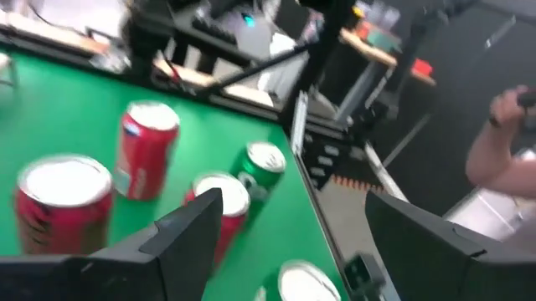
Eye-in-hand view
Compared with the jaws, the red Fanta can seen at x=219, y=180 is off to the left.
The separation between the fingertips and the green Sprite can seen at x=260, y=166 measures 21.6 cm.
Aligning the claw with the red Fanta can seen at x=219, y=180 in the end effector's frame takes 6.3 cm left and 6.5 cm down.
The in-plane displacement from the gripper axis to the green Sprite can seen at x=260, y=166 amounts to 2.3 cm left and 7.1 cm down.
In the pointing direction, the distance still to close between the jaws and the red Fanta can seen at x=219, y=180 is 15.3 cm.
